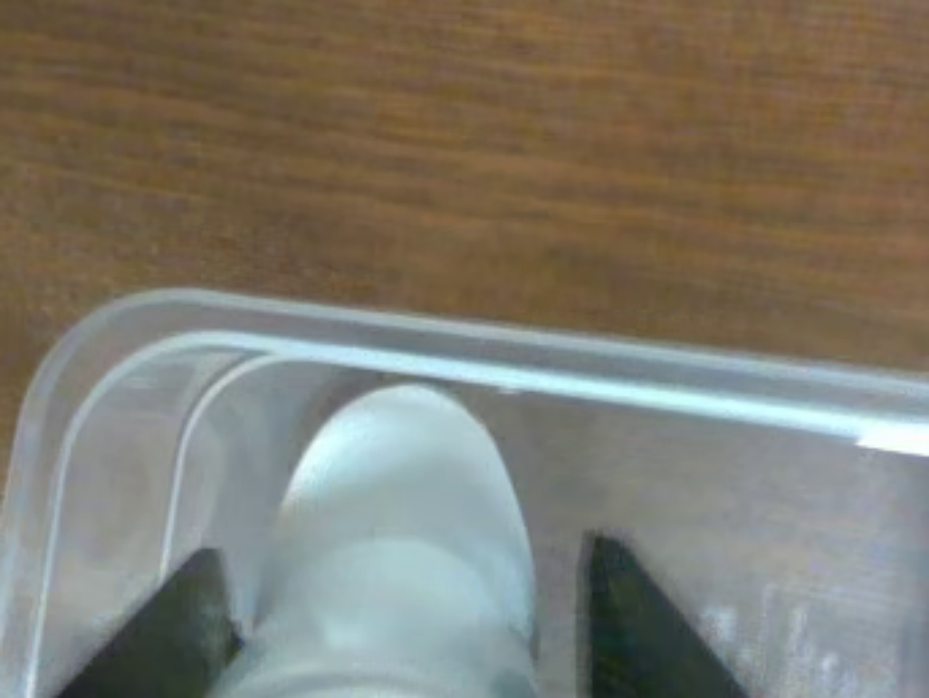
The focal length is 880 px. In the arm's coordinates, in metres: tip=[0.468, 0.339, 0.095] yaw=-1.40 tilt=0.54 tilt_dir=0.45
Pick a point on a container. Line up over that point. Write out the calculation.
Container: at (848, 506)
Where the gripper would land: (365, 597)
Offset right in the picture ≈ 0.083 m
Offset up in the picture ≈ -0.004 m
Picture right, in the arm's axes = (cos(yaw), sin(yaw)) = (cos(-1.40), sin(-1.40)) = (0.170, -0.985)
Picture up, in the arm's axes = (-sin(yaw), cos(yaw)) = (0.985, 0.170)
Move = offset right × picture right + offset up × picture up = 0.083 × (0.170, -0.985) + (-0.004) × (0.985, 0.170) = (0.010, -0.082) m
Goal = tip + move = (0.468, 0.339) + (0.010, -0.082) = (0.478, 0.257) m
Distance to move = √(0.010² + (-0.082)²) = 0.083 m
Lined up before the move (within 0.02 m)? 0.083 ≥ 0.02, so no
